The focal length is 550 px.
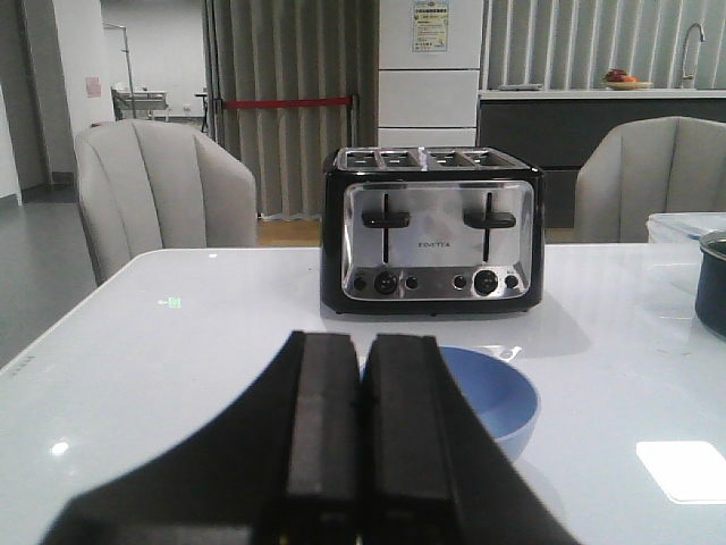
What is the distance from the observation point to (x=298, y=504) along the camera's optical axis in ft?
0.23

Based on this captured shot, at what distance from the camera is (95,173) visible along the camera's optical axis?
1391 millimetres

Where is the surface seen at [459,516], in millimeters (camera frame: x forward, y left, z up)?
(67, -11, -32)

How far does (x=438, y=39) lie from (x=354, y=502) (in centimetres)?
328.4

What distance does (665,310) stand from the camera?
67.1cm

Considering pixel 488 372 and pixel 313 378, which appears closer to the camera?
pixel 313 378

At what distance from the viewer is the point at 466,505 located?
68 mm

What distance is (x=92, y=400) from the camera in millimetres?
495

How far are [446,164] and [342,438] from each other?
0.67 metres

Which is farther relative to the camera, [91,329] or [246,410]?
[91,329]

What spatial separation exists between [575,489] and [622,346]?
9.58 inches

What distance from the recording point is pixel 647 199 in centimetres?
164.1

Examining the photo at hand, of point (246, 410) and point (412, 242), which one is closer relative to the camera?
point (246, 410)

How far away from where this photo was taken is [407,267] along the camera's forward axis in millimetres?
638

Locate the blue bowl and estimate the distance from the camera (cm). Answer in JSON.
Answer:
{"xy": [492, 397], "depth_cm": 44.1}

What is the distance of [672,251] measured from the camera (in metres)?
0.88

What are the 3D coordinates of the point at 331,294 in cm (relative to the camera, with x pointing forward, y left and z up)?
(64.7, 3.7, -5.5)
